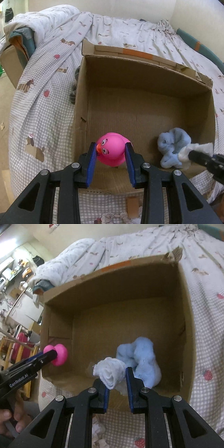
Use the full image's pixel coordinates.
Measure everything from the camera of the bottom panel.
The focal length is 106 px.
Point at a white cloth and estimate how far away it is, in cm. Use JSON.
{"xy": [111, 372], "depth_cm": 9.7}
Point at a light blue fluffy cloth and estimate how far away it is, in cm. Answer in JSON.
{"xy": [140, 360], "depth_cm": 14.8}
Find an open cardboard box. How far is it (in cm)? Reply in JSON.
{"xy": [112, 280], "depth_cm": 14.7}
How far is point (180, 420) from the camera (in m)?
0.044
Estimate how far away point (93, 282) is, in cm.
14.7
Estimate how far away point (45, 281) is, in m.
0.407
